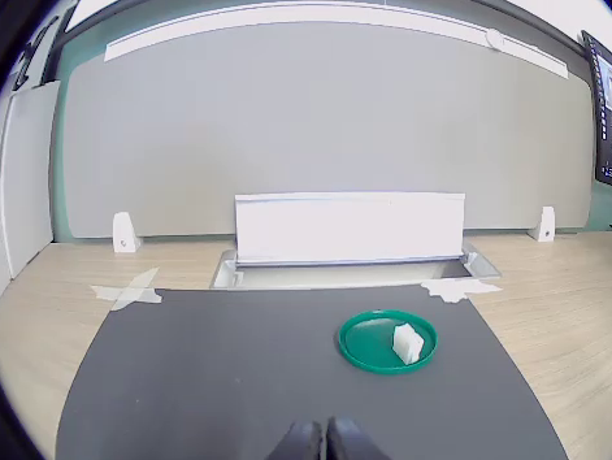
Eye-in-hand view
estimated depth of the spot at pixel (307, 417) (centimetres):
22
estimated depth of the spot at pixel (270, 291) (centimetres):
39
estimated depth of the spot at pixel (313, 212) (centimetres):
48
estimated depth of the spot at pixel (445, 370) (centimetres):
26
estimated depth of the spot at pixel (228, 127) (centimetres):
45
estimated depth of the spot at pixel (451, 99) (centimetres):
44
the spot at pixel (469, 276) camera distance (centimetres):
44
